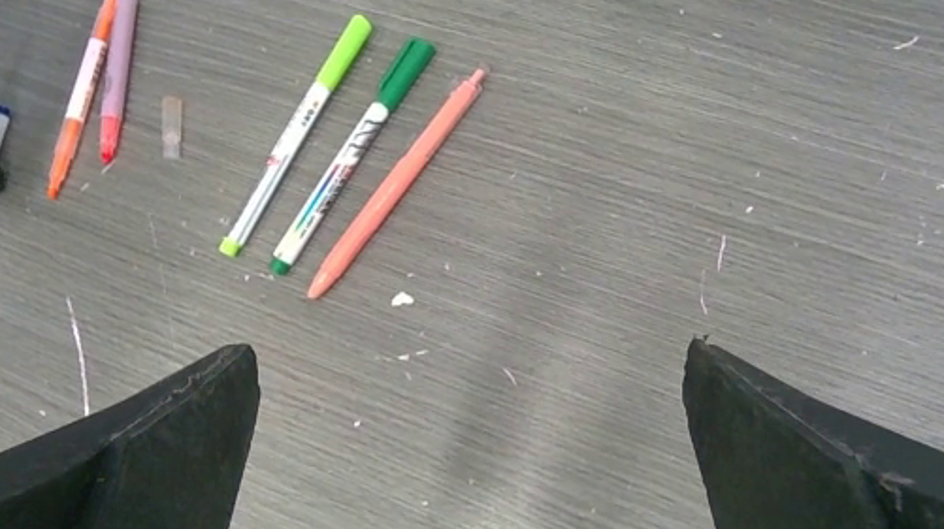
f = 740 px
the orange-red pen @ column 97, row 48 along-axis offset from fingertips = 277 millimetres
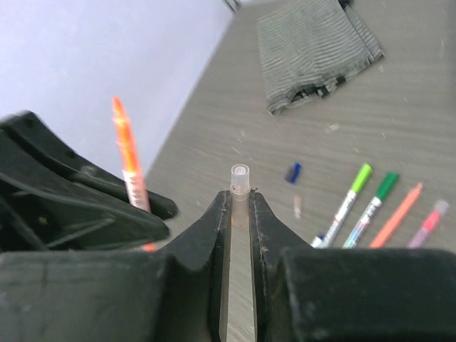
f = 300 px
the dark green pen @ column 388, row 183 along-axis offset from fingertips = 147 millimetres
